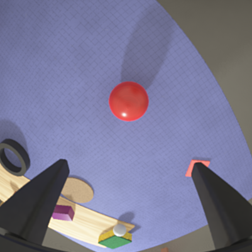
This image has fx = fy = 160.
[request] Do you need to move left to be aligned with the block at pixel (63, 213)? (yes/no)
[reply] Yes
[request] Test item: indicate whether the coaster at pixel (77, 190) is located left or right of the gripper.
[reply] Left
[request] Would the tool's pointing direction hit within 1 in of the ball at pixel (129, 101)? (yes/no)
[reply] Yes
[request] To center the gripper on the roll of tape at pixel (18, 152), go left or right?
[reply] Left
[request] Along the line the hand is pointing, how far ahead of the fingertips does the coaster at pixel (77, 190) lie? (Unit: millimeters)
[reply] ~175 mm
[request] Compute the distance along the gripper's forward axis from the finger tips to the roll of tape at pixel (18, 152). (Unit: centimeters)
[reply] ~16 cm
